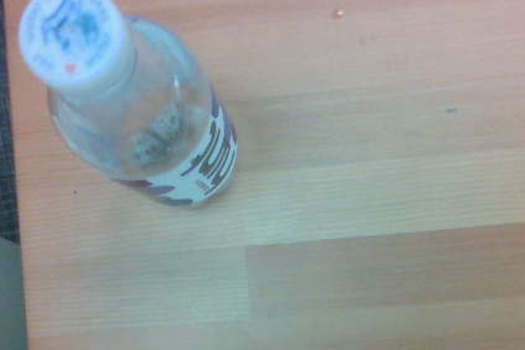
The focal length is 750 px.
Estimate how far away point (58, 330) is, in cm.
44.5
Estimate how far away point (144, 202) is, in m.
0.447
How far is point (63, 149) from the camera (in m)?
0.449
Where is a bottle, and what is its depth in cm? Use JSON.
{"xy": [141, 104], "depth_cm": 28.6}
